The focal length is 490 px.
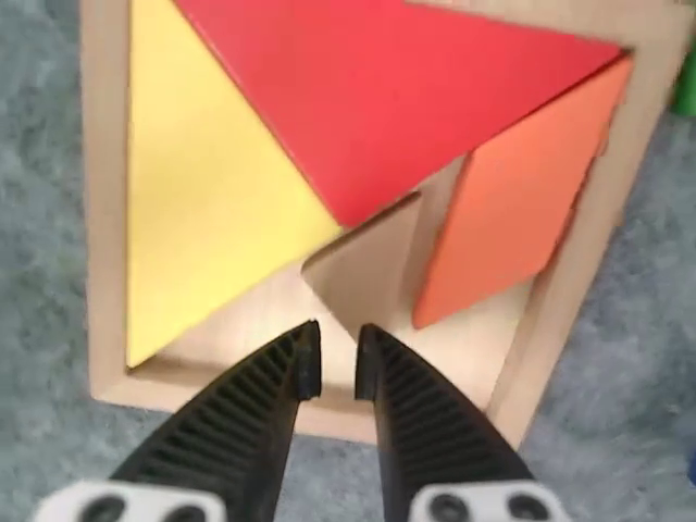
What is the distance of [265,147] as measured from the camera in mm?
113

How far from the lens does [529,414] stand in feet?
0.45

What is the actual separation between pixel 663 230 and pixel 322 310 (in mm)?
89

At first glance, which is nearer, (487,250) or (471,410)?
(471,410)

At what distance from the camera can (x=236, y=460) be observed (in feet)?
0.27

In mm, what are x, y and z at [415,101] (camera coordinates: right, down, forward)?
(13, -35, 108)

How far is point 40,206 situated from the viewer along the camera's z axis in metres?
0.12

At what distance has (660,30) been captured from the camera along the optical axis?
3.99 inches

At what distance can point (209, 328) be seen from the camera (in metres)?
0.14

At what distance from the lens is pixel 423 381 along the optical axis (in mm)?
106

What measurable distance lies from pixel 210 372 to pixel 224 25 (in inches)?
3.60

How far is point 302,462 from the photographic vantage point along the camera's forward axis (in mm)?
157

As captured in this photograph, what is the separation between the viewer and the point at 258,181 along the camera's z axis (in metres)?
0.12

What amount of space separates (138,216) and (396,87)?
0.07 metres

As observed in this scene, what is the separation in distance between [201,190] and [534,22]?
0.08 m

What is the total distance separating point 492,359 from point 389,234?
0.05 meters

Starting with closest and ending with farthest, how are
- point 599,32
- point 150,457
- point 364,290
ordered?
1. point 150,457
2. point 599,32
3. point 364,290

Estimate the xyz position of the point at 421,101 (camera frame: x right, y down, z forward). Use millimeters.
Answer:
(14, -35, 108)

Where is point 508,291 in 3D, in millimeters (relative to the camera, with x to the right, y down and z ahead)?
(40, 8, 129)

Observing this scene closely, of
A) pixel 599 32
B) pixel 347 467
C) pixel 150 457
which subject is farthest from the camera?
pixel 347 467

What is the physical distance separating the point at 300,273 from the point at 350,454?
0.06m

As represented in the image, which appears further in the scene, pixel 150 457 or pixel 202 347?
pixel 202 347
